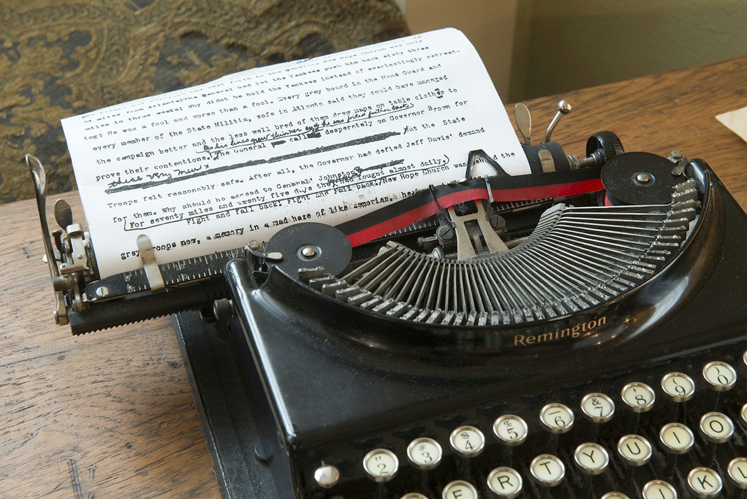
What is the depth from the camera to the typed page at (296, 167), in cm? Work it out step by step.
Edge pixels: (79, 197), (496, 91)
Real size across the view ≈ 19.7 cm
Size in the image = √((496 − 79)² + (197 − 91)²) = 430 px
Focal length ≈ 1640 px
Depth = focal length × real size ÷ size in the image = 1640 × 19.7 ÷ 430 = 75.1 cm
